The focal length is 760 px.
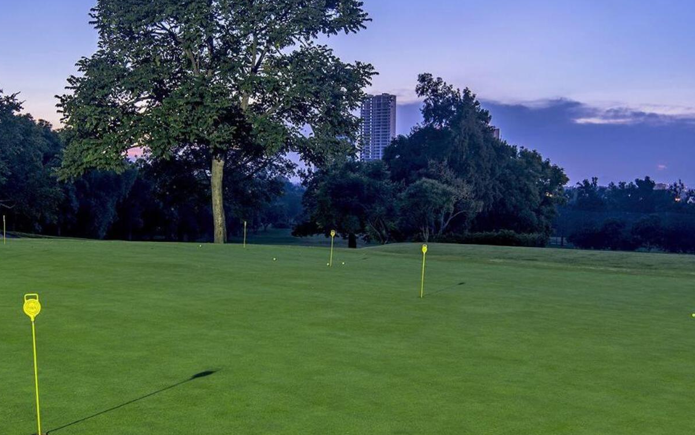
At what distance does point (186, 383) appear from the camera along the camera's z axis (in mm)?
7810

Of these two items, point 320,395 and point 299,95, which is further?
point 299,95

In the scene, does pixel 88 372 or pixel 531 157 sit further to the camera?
pixel 531 157

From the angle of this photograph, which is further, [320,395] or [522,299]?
[522,299]

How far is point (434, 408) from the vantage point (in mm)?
7183

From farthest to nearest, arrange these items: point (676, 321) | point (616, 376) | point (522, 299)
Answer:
point (522, 299), point (676, 321), point (616, 376)

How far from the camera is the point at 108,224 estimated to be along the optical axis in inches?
2857

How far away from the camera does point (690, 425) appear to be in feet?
22.8

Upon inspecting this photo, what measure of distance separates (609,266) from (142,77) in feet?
82.7

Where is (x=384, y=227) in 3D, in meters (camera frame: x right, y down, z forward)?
(3.20, 0.88, 67.52)

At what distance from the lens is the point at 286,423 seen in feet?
21.3

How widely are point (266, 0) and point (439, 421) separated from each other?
123ft

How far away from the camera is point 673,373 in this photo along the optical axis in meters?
9.08

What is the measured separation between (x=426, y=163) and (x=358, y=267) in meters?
50.5

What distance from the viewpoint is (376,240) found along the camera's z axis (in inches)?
2704

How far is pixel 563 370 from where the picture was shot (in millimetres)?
9041

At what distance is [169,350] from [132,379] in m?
1.56

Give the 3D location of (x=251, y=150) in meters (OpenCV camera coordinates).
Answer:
(-5.84, -4.08, 45.88)

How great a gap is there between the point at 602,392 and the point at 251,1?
121 ft

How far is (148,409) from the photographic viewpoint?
22.4 ft

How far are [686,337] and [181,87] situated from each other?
102 feet

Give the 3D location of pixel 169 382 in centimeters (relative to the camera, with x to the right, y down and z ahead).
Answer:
(-185, 171, 783)

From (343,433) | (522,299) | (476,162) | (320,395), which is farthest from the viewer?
(476,162)
